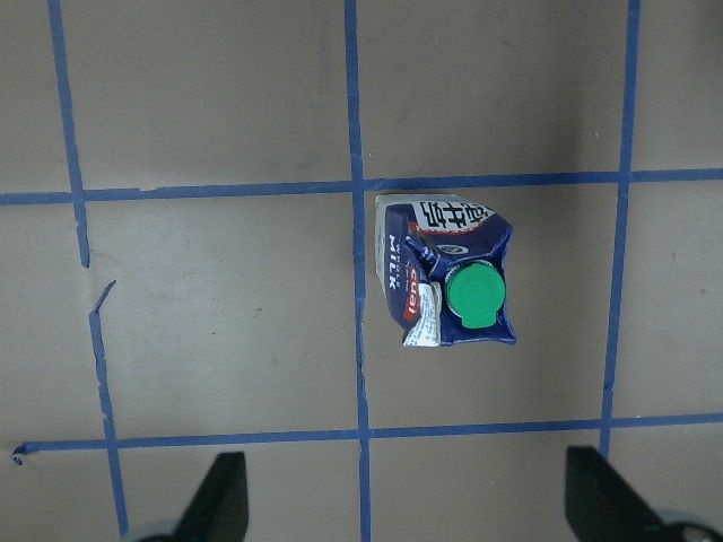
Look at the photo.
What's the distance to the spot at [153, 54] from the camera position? 433 mm
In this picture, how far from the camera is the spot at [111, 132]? 445 mm
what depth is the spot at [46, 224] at 460 mm
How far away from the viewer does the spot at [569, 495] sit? 143 mm
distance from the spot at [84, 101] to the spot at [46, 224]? 113 mm
